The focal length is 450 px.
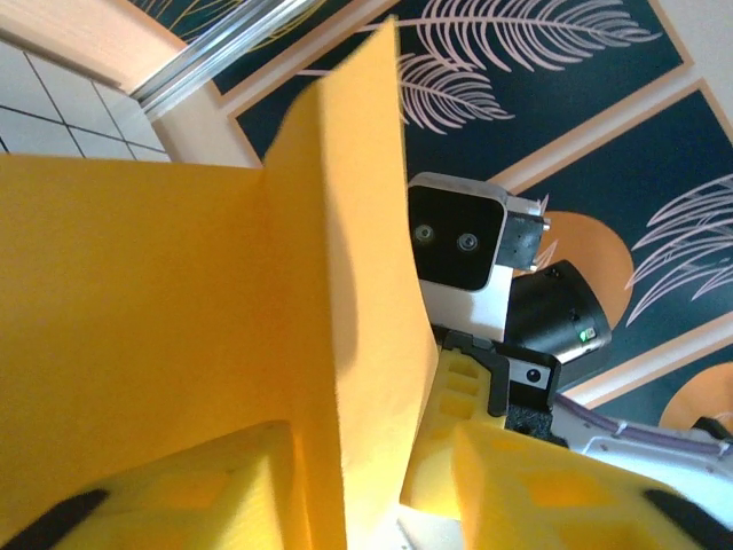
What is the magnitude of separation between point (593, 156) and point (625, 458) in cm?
49.6

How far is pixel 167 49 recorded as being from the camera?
697mm

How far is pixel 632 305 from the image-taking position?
683 mm

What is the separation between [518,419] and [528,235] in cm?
7.7

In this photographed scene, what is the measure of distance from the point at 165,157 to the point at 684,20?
78.4cm

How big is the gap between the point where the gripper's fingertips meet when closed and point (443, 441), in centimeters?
4.0

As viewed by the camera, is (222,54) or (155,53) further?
(222,54)

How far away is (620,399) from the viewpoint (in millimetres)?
703

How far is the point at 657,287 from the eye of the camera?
673 mm

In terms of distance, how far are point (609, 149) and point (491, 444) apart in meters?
0.71

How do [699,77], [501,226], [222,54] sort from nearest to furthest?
[501,226] < [699,77] < [222,54]

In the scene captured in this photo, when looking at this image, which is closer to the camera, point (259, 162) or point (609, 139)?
point (609, 139)

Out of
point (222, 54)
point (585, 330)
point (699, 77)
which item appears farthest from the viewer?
point (222, 54)

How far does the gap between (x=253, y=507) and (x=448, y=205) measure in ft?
0.47

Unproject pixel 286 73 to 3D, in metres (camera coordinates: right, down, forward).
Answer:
(-0.127, -0.334, 0.741)

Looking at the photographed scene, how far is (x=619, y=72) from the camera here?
2.142 feet

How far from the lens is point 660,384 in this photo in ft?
2.26

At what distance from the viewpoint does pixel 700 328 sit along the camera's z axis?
0.67 metres

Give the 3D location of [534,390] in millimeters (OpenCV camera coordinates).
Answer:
(74, 49, 197)

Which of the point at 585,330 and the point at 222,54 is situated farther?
the point at 222,54

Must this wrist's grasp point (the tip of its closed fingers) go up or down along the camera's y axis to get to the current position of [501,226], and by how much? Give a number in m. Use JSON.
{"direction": "up", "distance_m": 0.055}

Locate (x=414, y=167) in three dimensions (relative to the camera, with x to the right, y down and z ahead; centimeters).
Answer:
(7.9, -17.5, 72.2)

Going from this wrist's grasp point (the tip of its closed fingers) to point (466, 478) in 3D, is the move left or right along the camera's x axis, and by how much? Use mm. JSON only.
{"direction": "right", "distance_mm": 18}

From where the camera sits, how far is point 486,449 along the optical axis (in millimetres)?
77

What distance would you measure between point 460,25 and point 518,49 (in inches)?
3.72

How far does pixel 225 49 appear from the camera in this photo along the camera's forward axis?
2.387 feet

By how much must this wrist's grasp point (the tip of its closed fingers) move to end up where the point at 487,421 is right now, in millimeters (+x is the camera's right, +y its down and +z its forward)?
(36, 10, 44)
